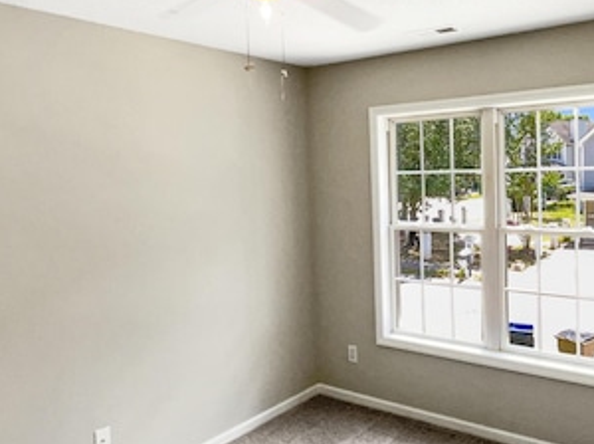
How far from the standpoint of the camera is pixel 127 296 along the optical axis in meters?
3.14

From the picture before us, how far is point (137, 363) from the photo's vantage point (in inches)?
126

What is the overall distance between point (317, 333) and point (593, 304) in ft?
6.65

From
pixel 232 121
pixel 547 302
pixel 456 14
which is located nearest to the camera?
pixel 456 14

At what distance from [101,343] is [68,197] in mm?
751

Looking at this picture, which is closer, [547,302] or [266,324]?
[547,302]

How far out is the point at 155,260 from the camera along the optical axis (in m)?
3.24

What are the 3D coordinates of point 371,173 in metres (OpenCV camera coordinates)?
(0.53, -0.33, 3.64)

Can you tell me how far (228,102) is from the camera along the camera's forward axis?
352 centimetres

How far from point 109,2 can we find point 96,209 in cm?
100

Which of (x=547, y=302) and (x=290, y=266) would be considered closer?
(x=547, y=302)

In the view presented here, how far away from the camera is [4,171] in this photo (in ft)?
8.96

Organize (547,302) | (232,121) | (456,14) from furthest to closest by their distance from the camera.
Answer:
(232,121) > (547,302) > (456,14)

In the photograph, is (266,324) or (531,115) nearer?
(531,115)

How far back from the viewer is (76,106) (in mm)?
2925

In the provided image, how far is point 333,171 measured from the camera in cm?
388

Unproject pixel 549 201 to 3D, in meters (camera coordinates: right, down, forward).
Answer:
(1.45, -0.12, 2.88)

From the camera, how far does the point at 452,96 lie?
315cm

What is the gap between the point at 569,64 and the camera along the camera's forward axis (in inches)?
103

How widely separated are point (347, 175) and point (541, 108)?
143 cm

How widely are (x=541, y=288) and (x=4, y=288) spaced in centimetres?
266

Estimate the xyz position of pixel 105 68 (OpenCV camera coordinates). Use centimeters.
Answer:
(-91, -79, 301)

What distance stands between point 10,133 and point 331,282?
2.13 m
